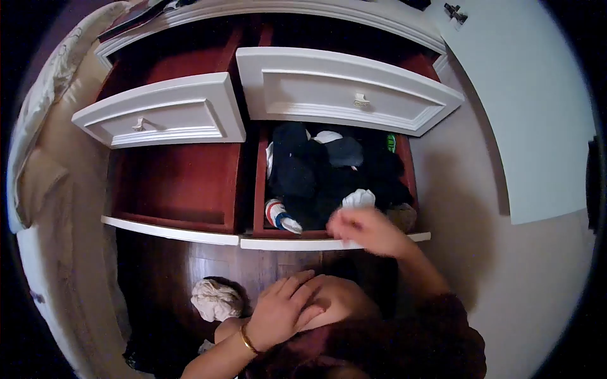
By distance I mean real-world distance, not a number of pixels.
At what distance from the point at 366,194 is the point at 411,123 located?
8.43 inches

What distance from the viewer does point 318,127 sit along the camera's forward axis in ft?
1.61

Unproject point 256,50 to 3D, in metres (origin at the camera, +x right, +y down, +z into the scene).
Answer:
(-0.071, -0.202, 0.232)

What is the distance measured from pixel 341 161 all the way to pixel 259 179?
200mm

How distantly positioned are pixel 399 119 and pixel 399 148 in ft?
0.44

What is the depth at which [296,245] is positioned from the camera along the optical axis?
36.7 cm

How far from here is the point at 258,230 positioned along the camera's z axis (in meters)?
0.40

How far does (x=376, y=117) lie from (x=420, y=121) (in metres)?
0.12

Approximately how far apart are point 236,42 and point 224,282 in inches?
27.15

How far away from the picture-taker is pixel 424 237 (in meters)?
0.40

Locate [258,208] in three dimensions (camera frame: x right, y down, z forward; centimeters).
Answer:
(-10.1, 5.0, 41.8)

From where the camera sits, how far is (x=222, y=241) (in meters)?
0.36

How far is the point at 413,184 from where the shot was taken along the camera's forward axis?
1.576 feet

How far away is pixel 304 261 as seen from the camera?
2.092 ft

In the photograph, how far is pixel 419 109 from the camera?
0.36 meters

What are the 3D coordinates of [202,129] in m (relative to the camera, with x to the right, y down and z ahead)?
(-0.206, -0.114, 0.346)

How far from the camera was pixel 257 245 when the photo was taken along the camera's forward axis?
1.194 feet

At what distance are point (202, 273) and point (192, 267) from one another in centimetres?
4.5
